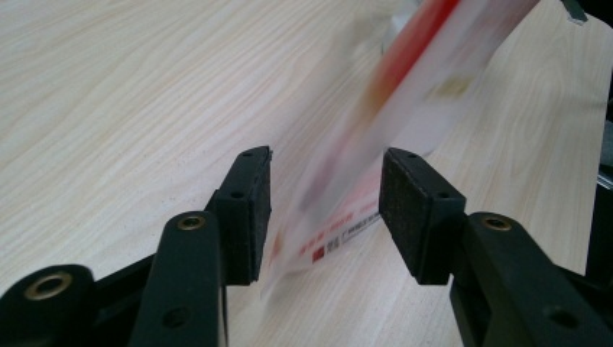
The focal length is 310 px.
> Check if point 563,88 is closer to camera than point 314,273.
No
> Check if point 220,120 is closer to camera than point 495,97.
Yes
> Check if point 54,155 is closer to camera than point 528,91.
Yes
> How far away from the viewer does point 255,49 sit? (in cm) Leave out the unit.
27.4
